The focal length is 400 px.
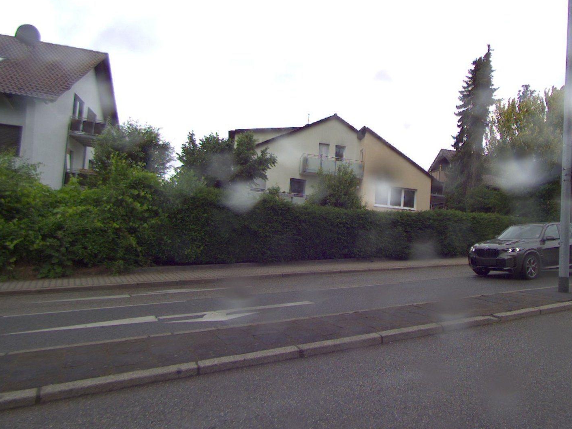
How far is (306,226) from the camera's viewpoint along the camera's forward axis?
1577cm

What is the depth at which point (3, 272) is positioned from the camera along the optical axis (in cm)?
1155

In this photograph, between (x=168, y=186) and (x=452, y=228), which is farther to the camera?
(x=452, y=228)

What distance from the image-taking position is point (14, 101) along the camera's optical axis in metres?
19.4

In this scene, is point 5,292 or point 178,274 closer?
point 5,292

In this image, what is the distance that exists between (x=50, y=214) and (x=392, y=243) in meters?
13.1

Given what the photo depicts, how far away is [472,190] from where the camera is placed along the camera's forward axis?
27.7 m

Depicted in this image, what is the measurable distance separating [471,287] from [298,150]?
20.9 metres

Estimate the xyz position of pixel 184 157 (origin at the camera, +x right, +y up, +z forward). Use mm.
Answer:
(-6331, 3438, 25674)

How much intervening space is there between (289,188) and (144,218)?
2095 cm

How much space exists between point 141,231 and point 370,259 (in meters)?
8.95

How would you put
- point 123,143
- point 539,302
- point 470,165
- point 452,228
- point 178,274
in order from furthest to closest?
point 470,165
point 452,228
point 123,143
point 178,274
point 539,302

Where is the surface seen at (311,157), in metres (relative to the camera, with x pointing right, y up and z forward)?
(1.80, 3.83, 28.00)

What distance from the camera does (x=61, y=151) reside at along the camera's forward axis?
22.9 meters

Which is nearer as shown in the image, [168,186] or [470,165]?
[168,186]

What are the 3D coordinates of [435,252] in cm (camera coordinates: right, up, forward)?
(746, -183, 1932)

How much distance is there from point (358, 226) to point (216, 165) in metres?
10.7

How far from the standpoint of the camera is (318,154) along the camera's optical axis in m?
29.7

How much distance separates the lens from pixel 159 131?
1808cm

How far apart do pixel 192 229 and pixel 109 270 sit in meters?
2.75

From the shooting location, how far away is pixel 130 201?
43.2 ft

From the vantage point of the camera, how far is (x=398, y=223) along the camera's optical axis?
17998mm

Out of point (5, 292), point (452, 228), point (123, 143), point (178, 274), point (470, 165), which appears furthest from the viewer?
point (470, 165)
